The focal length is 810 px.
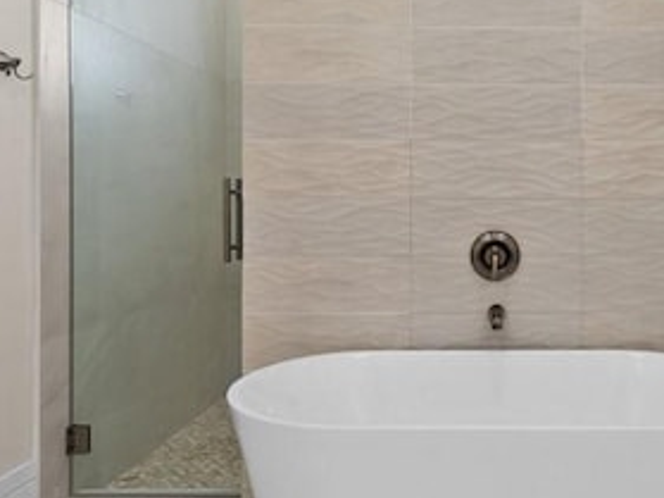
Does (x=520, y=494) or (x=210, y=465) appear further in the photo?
(x=210, y=465)

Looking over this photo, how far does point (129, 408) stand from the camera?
3004mm

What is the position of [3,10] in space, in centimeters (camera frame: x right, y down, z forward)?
(-89, -67, 245)

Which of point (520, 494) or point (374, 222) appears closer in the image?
point (520, 494)

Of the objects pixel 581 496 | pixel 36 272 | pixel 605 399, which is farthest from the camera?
pixel 36 272

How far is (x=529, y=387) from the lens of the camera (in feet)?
7.48

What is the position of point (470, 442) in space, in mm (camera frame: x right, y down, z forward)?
(270, 372, 1572)

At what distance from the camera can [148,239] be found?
10.0 ft

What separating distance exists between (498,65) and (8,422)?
5.72ft

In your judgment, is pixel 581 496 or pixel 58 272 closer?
pixel 581 496

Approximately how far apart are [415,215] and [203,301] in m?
1.09

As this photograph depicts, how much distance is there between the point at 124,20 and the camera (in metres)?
2.96

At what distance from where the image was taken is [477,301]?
2.46 meters

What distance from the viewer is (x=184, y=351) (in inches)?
126

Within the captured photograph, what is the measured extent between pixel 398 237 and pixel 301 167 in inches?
14.2

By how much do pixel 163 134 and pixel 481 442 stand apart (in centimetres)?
192

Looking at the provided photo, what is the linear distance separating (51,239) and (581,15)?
1757mm

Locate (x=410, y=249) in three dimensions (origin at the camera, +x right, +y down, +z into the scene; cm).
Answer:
(24, 0, 248)

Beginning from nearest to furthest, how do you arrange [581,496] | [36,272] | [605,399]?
[581,496] < [605,399] < [36,272]

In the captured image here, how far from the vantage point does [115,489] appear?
2.89m

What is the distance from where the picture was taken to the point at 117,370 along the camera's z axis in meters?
2.97

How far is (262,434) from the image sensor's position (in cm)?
172

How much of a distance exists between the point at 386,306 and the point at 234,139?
1.05m
